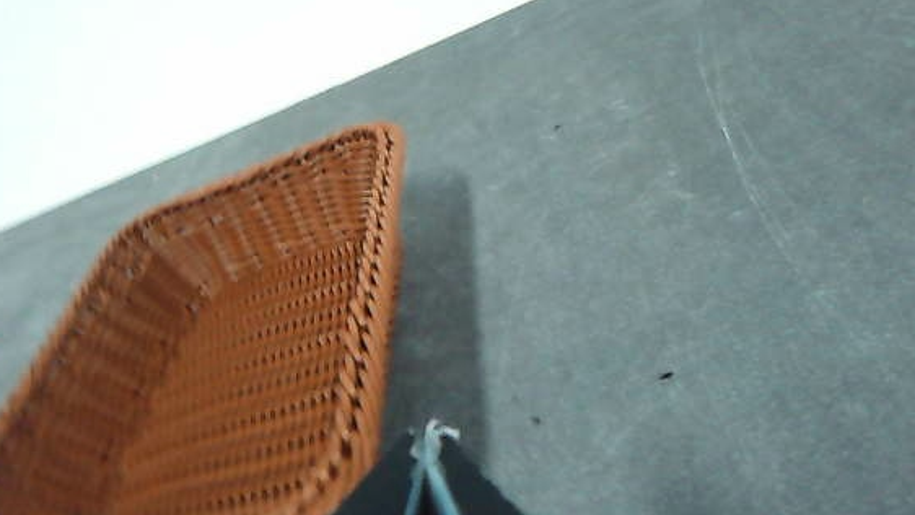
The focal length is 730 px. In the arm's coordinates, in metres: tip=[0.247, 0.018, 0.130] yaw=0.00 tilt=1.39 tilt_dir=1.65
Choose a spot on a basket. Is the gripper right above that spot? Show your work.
Basket: at (210, 359)
Spot straight below the gripper: below the image
Error right in the image ~ -0.168 m
Error up in the image ~ 0.226 m
Image right, in the arm's axes = (cos(yaw), sin(yaw)) = (cos(0.00), sin(0.00)) = (1.000, 0.000)
Image up, in the arm's axes = (-sin(yaw), cos(yaw)) = (0.000, 1.000)
Move = error right * image right + error up * image up = -0.168 * (1.000, 0.000) + 0.226 * (0.000, 1.000) = (-0.168, 0.226) m
Target = tip + move = (0.247, 0.018) + (-0.168, 0.226) = (0.079, 0.244) m
Length of the move = sqrt((-0.168)**2 + 0.226**2) = 0.282 m
Lined up (within 0.02 m)? 0.282 >= 0.02, so no
